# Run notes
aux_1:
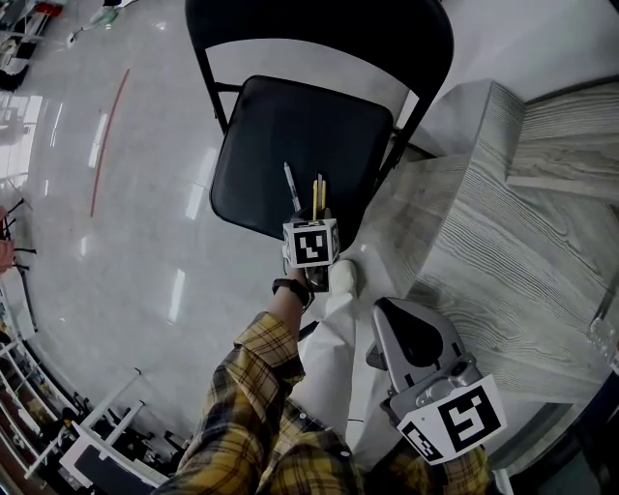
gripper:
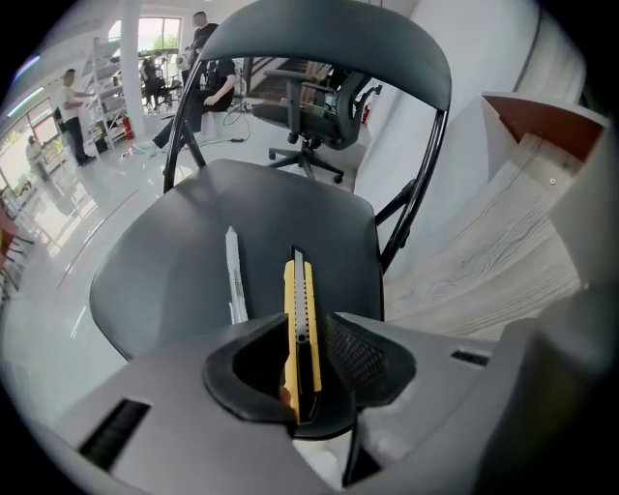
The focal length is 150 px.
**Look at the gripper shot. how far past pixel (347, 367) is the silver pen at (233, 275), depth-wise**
About 6.5cm further away.

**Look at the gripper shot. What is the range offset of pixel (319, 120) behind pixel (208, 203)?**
by 39.1cm

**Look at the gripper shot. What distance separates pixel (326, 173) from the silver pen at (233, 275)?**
The distance is about 117.9cm.

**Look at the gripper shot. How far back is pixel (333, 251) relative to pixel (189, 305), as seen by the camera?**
About 8.8cm.

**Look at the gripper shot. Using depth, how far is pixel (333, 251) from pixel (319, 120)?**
It comes to 73.2cm.

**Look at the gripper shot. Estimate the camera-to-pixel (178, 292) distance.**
I'd say 11.4cm.

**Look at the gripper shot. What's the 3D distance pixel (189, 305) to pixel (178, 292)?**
It's about 1.9cm.

